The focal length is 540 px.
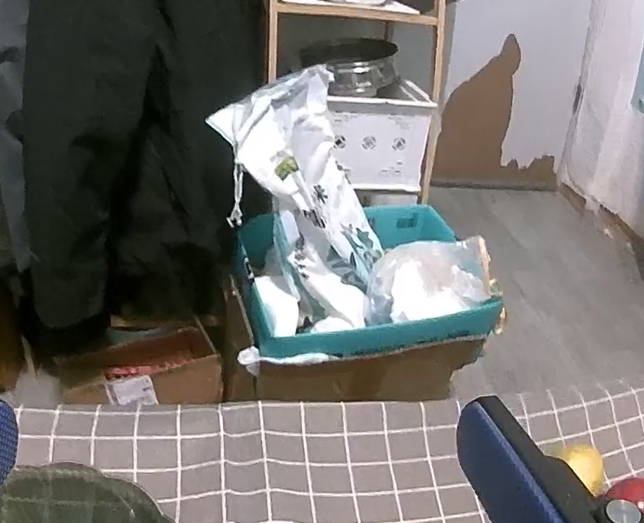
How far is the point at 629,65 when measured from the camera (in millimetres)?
1575

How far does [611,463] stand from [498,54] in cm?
152.3

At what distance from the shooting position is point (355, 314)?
0.720 meters

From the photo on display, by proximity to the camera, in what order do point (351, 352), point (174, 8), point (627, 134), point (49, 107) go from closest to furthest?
point (49, 107) < point (174, 8) < point (351, 352) < point (627, 134)

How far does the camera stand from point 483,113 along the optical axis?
179.1 centimetres

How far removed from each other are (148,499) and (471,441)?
0.337 m

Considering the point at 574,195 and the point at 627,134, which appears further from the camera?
the point at 574,195

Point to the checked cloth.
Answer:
(280, 493)

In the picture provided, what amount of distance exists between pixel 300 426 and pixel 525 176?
5.762 feet

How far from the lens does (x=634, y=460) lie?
500mm

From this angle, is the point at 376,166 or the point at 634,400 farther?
the point at 376,166

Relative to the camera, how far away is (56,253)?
595 millimetres

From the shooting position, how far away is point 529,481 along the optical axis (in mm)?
82

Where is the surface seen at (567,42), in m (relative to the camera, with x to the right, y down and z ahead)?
(0.924, -0.772, 1.686)

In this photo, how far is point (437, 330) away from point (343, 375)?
0.141m

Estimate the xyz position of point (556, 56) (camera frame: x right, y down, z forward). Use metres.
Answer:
(0.882, -0.723, 1.712)

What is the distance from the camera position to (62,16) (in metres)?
0.499

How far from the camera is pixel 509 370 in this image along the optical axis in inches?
44.97
